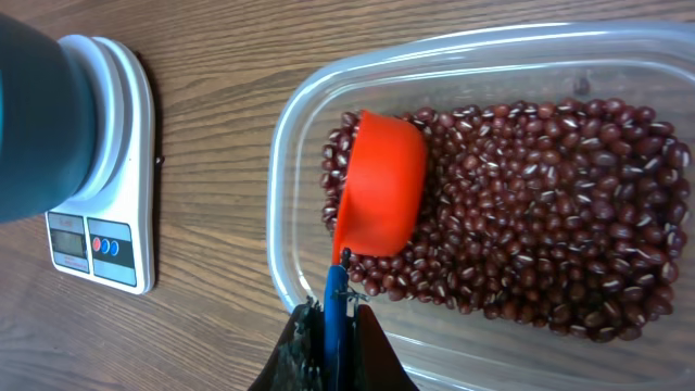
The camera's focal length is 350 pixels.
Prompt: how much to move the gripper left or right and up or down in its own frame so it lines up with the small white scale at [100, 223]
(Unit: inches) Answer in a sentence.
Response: To center the small white scale at [100, 223] on the tool axis, the gripper moves 8.6 in to the left and 3.2 in down.

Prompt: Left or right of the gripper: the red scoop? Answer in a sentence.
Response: Relative to the gripper, the red scoop is on the right.

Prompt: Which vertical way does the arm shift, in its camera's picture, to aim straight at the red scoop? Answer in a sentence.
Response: To point straight at the red scoop, the robot's hand shifts in its camera picture up.

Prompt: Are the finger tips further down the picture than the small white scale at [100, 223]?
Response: Yes.

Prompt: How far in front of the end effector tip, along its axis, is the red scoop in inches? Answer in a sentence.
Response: In the gripper's forward direction, the gap from the tips to the red scoop measures 2.2 in.

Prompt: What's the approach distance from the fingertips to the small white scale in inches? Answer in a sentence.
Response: The gripper's remaining advance to be level with the small white scale is 7.8 in.

